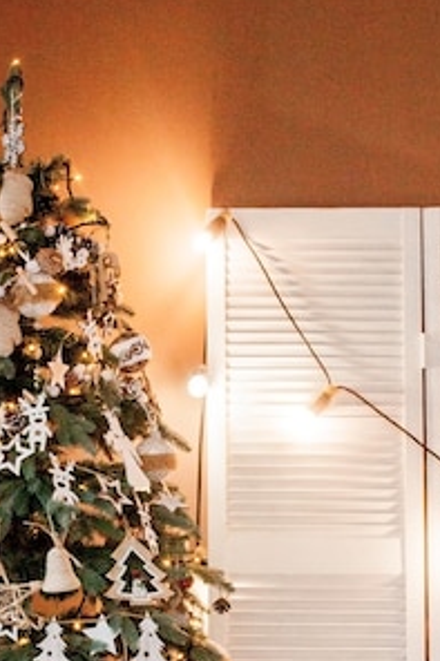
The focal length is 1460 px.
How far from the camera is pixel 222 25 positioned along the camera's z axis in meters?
4.14

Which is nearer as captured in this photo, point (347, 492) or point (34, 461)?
point (34, 461)

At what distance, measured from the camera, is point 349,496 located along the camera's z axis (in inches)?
151

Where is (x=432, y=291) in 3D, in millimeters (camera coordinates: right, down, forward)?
(565, -103, 3928)

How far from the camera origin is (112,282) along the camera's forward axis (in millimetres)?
3265

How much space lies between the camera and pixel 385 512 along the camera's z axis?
383cm

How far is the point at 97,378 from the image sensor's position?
10.3ft

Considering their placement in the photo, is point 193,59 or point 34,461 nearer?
point 34,461

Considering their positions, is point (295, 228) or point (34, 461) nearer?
point (34, 461)

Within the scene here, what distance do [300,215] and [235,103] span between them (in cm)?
38

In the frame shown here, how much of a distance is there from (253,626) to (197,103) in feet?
4.71

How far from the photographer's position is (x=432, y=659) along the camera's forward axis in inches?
147

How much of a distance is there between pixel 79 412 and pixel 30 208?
45 centimetres

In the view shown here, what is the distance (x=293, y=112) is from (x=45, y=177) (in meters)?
1.10

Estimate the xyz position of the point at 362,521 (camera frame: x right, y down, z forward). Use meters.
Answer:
(0.38, 0.50, 3.82)

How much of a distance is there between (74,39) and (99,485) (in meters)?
1.59

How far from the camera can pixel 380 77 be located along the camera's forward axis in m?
4.11

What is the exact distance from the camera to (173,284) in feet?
13.1

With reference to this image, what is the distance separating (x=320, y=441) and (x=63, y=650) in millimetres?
1243

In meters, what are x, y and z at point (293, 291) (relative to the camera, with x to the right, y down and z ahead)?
(0.20, -0.10, 3.95)

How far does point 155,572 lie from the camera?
2.97 m
